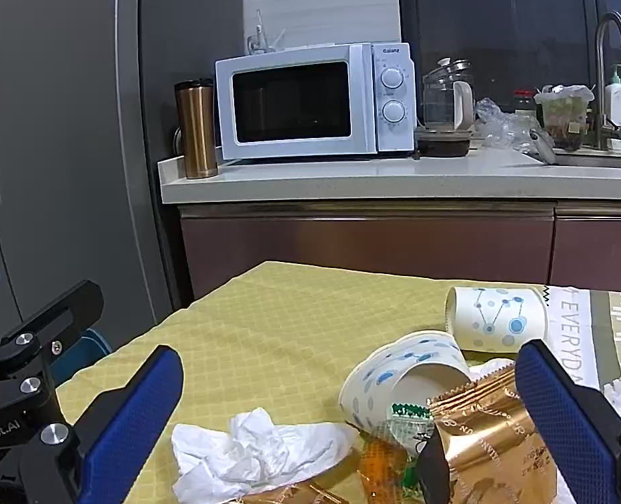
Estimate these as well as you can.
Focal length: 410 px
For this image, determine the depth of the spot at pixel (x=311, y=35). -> roughly 113.1 centimetres
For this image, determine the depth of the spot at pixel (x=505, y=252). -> roughly 67.3 centimetres
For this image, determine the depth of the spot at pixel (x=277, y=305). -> roughly 43.7 centimetres
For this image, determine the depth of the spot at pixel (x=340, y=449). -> roughly 22.0 centimetres
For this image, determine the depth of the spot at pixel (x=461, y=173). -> roughly 67.7 centimetres
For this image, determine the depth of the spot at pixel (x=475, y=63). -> roughly 115.9 centimetres
